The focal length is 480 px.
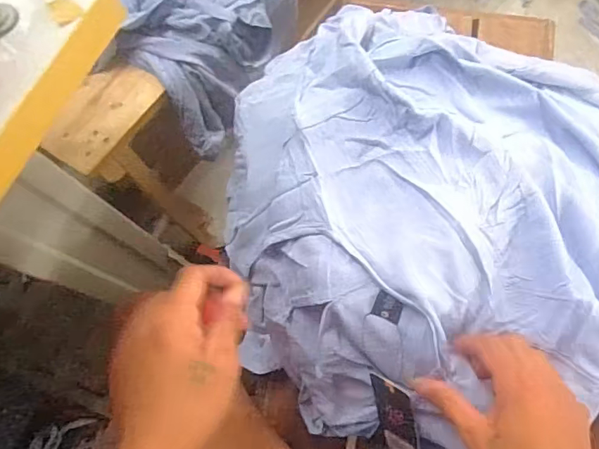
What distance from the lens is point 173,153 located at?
1.072 metres

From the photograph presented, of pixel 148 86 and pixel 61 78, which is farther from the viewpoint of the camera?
pixel 148 86

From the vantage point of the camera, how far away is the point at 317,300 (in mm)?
441

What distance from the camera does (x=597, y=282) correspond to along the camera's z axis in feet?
1.301

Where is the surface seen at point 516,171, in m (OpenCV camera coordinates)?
(0.202, -0.049, 0.425)

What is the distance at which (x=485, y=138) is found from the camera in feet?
1.439

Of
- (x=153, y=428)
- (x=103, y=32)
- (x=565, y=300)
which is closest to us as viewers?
(x=153, y=428)

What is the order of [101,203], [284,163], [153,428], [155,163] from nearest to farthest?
[153,428], [284,163], [101,203], [155,163]

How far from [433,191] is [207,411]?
0.262 metres

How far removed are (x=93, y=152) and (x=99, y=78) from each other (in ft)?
0.419

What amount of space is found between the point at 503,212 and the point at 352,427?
264 millimetres

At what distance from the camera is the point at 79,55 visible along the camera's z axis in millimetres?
410

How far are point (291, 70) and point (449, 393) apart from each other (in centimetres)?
37.3

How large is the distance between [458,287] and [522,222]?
8.6 cm

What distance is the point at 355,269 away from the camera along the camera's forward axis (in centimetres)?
42.4

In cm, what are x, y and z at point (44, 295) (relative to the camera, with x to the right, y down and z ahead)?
(-56.7, 16.0, 114.2)

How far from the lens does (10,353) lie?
1.096m

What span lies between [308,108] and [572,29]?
1.104 metres

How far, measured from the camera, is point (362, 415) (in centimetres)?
47.4

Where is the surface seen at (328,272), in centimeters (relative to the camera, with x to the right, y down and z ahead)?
(2.8, 4.3, 43.2)

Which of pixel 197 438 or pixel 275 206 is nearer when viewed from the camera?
pixel 197 438

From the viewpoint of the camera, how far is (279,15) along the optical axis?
0.806 meters

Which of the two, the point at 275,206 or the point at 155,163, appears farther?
the point at 155,163
